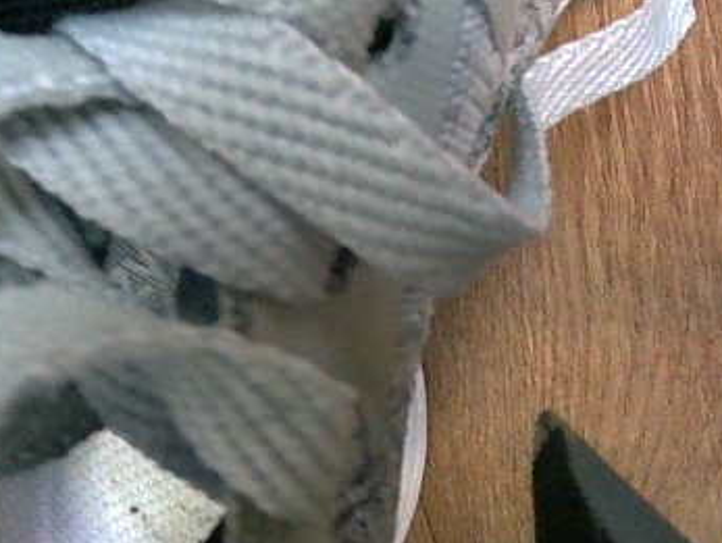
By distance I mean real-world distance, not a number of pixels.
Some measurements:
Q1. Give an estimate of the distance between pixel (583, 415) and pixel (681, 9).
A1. 73 millimetres

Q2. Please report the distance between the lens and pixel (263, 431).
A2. 62 millimetres

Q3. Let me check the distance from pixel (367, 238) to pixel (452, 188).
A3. 7 millimetres

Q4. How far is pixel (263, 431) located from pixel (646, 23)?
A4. 90 millimetres

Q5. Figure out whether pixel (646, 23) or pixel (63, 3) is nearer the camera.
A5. Pixel (63, 3)

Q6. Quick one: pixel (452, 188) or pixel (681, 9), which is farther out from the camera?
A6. Pixel (681, 9)

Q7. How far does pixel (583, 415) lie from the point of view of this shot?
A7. 154 millimetres

